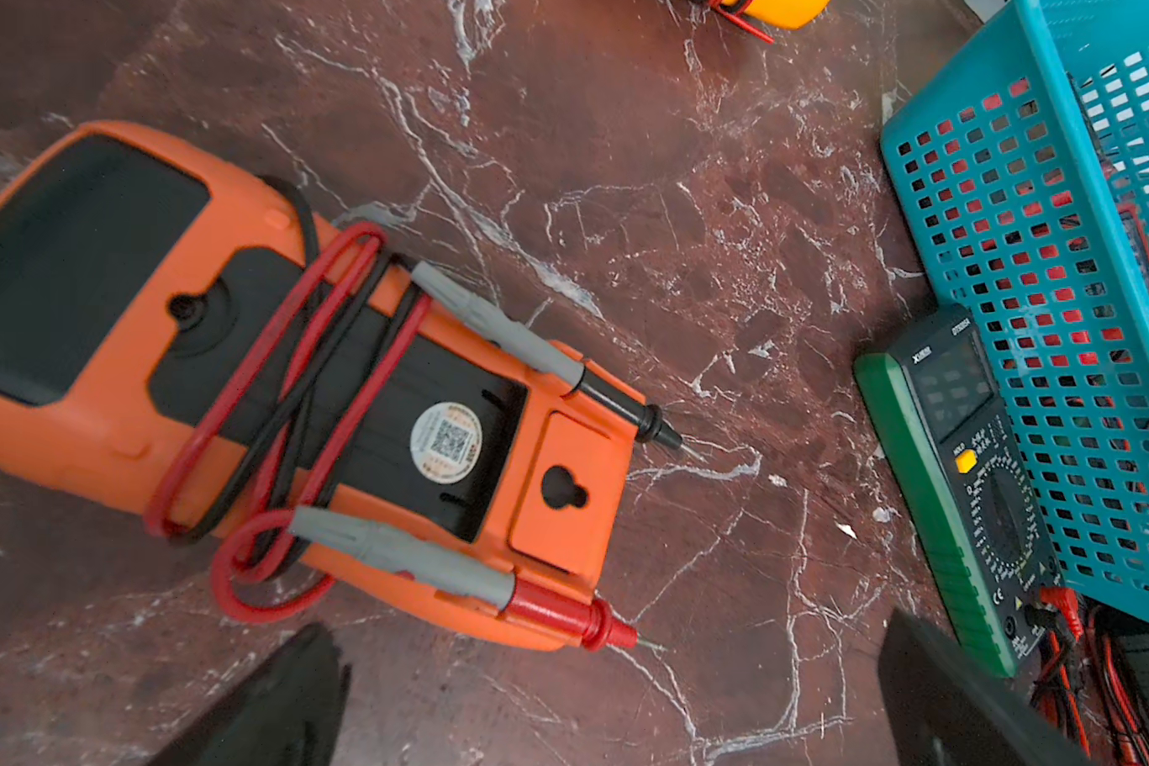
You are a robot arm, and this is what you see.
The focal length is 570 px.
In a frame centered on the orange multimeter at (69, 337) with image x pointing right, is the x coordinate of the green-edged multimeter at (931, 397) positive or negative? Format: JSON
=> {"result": "positive"}
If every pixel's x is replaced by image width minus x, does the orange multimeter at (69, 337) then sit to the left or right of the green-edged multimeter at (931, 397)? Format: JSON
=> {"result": "right"}
